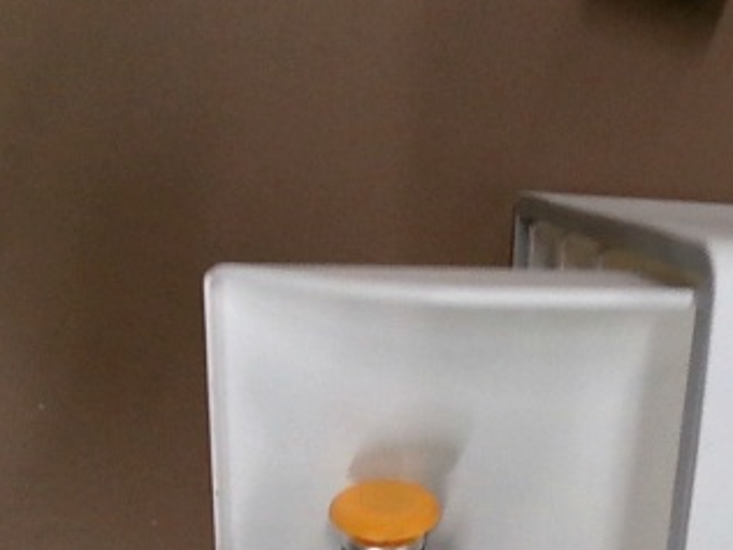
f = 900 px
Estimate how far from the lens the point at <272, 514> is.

33 cm

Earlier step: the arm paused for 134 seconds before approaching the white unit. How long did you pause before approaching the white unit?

I paused for 134 seconds.

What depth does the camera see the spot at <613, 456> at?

33 cm

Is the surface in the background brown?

Yes, it's brown.

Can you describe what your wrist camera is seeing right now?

A white, box-like unit sits at the right with a white panel, which looks like an open door, extending to the left from it. A round orange piece is in front of the panel at the bottom of the view. The background is a plain brown surface, with a dark blurry shape in the top right corner.

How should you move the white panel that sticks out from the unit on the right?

Move it slowly and gently along its natural swing, without forcing it.

